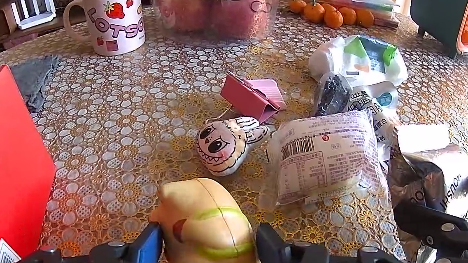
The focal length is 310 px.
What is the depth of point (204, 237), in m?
0.126
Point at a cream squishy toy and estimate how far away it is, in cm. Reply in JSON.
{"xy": [213, 243], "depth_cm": 12.4}
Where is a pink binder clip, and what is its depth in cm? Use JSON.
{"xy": [254, 95], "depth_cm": 26.4}
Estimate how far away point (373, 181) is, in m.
0.190
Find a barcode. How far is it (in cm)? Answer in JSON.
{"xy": [297, 146], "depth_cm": 20.9}
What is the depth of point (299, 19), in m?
0.485
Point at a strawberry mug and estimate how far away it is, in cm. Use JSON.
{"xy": [114, 17], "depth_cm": 35.6}
